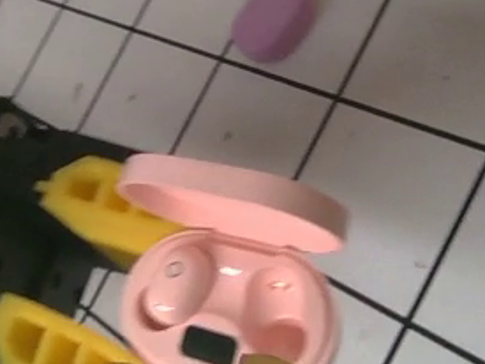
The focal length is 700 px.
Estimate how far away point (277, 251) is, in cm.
18.2
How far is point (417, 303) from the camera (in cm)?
36.0
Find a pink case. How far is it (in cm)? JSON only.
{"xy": [235, 278], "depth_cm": 18.2}
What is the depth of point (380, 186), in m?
0.393
